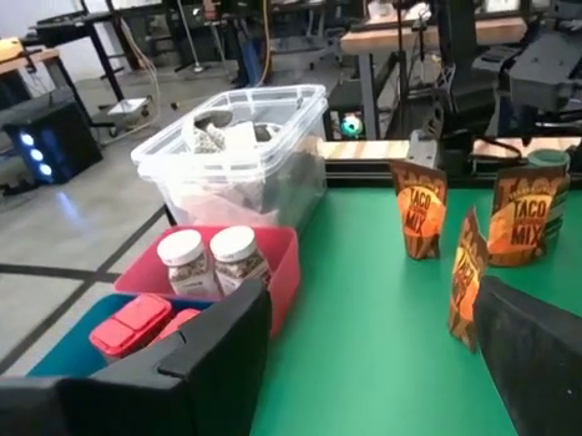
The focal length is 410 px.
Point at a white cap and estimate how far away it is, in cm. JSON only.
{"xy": [178, 249], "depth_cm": 40.8}
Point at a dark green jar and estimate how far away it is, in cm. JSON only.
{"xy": [545, 157], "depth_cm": 45.2}
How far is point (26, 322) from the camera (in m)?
1.776
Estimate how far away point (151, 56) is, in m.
4.822
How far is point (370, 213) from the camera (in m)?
0.611
